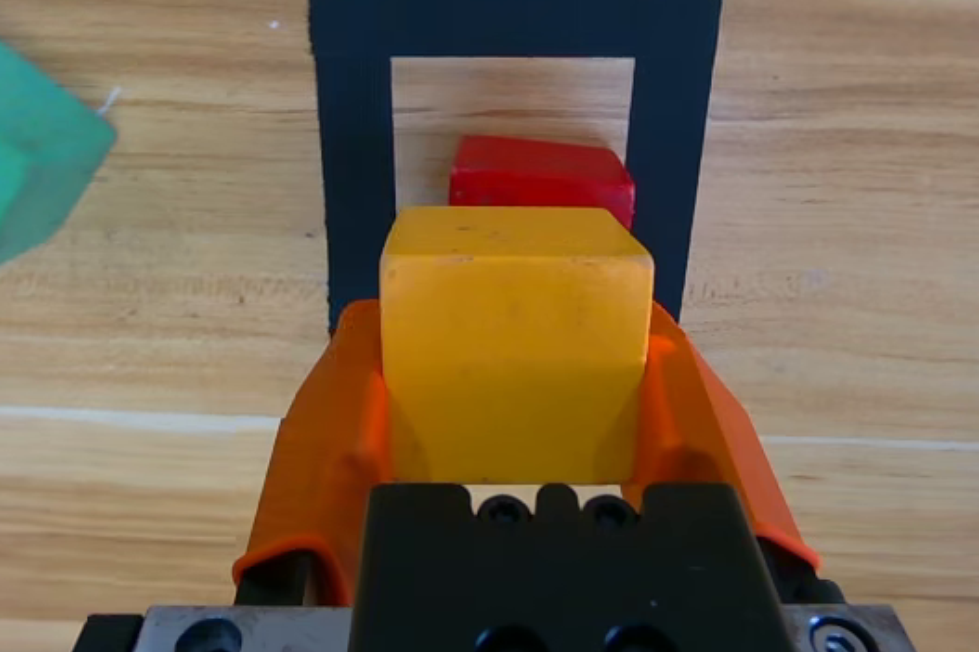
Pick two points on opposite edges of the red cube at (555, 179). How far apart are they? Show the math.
Physical size: about 4.0 cm
Edges: (451, 166), (633, 190)
Apparent size = sqrt((633 - 451)^2 + (190 - 166)^2) = 184 px
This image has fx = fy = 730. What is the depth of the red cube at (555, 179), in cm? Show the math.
Distance = focal length * physical size / apparent size = 730 * 4.0 / 184 = 15.9 cm
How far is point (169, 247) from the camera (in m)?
0.210
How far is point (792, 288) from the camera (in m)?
0.205
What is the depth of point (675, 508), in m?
0.080
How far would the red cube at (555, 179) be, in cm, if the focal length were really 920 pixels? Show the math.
Distance = focal length * physical size / apparent size = 920 * 4.0 / 184 = 20.0 cm
